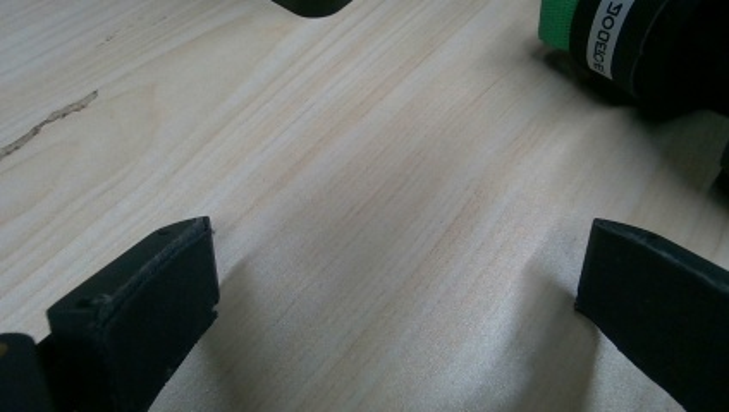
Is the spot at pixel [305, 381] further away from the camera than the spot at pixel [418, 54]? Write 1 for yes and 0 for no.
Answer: 0
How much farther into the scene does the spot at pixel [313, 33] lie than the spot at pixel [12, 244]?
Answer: Measured from the camera, the spot at pixel [313, 33] sits behind the spot at pixel [12, 244] by 0.040 metres.
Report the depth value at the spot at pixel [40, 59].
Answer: The distance between the lens and the spot at pixel [40, 59] is 0.138 metres.
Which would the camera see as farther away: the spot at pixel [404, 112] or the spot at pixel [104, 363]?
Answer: Of the spot at pixel [404, 112] and the spot at pixel [104, 363], the one with the larger depth is the spot at pixel [404, 112].
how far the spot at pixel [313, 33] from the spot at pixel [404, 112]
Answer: From the spot at pixel [313, 33] to the spot at pixel [404, 112] it is 0.052 metres.
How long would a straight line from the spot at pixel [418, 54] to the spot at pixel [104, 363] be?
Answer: The segment joining the spot at pixel [418, 54] and the spot at pixel [104, 363] has a length of 0.133 metres.
